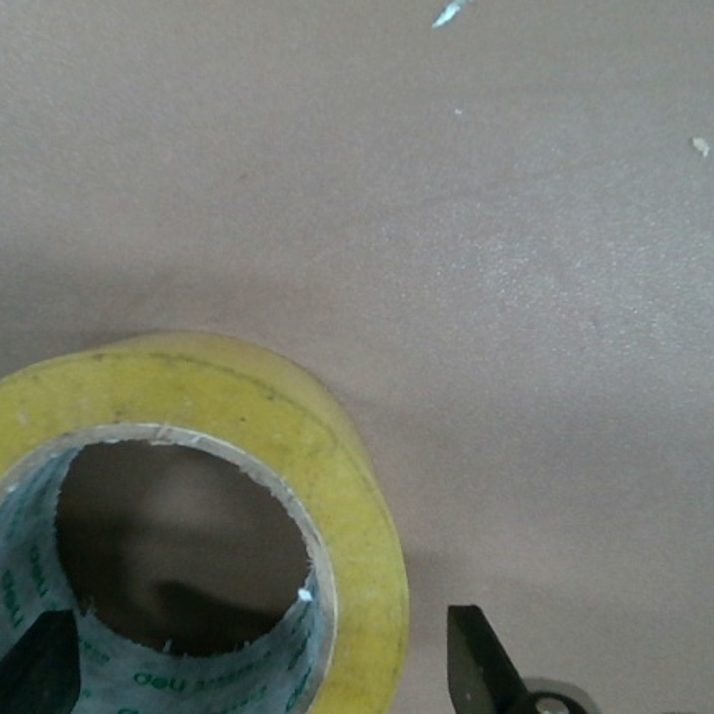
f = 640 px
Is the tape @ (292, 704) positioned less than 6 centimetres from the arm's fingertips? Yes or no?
yes
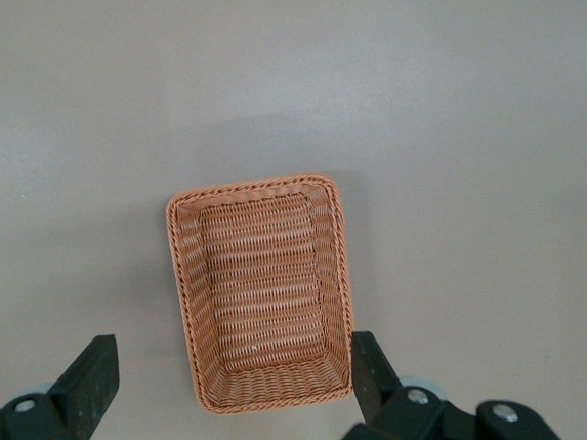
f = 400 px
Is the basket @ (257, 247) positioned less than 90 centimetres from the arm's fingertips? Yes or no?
yes
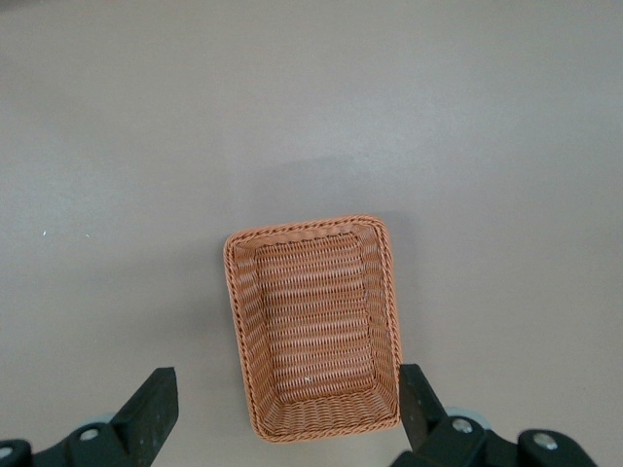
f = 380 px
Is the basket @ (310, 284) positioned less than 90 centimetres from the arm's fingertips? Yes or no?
yes
